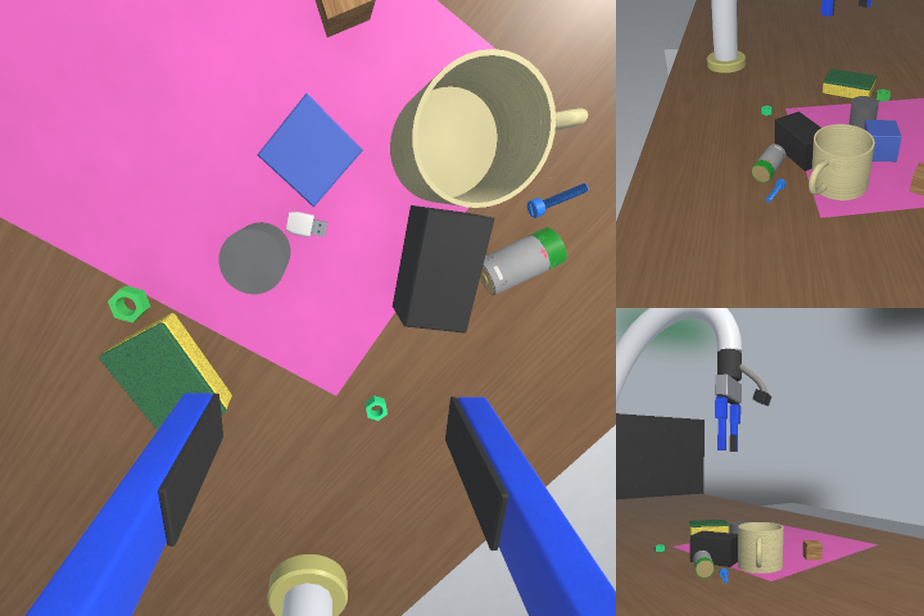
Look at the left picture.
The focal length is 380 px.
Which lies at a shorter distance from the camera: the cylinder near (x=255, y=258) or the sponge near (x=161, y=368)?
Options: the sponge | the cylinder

the cylinder

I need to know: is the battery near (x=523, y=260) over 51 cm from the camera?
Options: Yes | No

No

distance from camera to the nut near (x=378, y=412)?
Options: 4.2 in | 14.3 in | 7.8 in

14.3 in

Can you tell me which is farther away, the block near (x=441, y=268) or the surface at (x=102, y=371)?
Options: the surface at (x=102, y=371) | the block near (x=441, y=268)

the surface at (x=102, y=371)

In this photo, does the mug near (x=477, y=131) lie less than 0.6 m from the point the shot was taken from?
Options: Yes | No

Yes

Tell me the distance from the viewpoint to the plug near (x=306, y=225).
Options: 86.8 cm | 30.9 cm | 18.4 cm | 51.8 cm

30.9 cm

